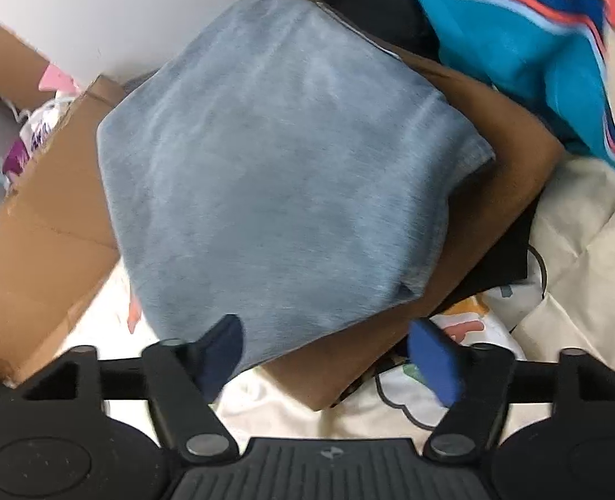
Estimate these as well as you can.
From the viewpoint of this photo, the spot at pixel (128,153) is 334 millimeters away.
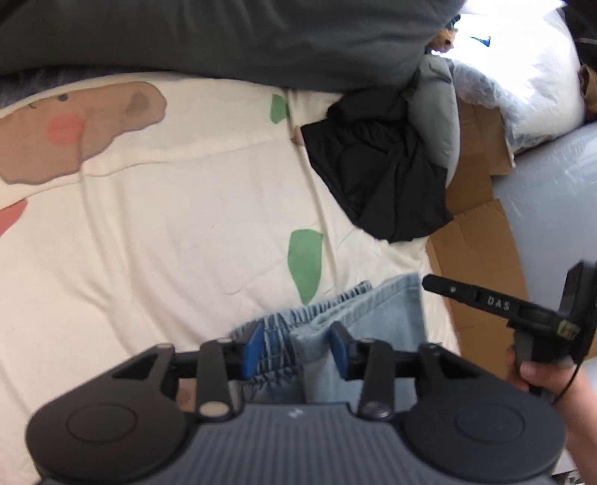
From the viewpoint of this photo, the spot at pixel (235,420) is 57 millimeters away.
